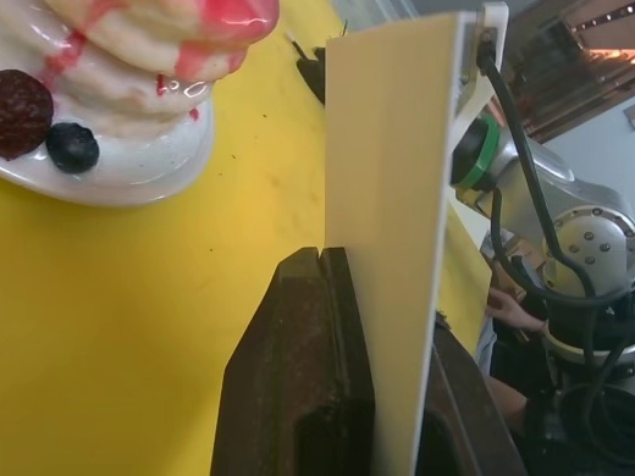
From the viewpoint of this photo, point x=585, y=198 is 29.7 centimetres away.
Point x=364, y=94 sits 7.0 centimetres from the camera.
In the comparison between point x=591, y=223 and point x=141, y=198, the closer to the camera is point x=141, y=198.
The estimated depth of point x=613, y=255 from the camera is 29.5 centimetres.
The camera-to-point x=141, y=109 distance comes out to 13.3 centimetres.
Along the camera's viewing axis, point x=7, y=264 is 11.9 centimetres out.
